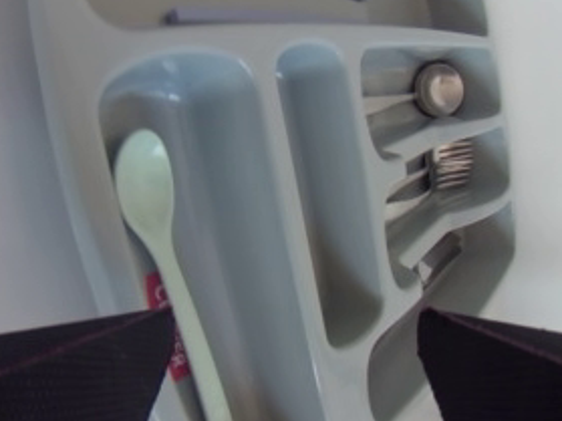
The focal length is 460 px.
What's the straight distance from the pale green spoon at (170, 285) over to the grey organizer at (57, 123), in mm?
Answer: 75
What's the length of the vector from the spot at pixel (424, 333) to the spot at pixel (35, 387), in mm?
Answer: 80
Give me the range from the camera to the grey organizer at (57, 123). (Unit: mm)
Answer: 108
Quick one: depth of the pale green spoon at (170, 285), in mm?
Answer: 162
How far from the camera would you say the shiny spoon at (438, 85) is, in mm?
Answer: 335
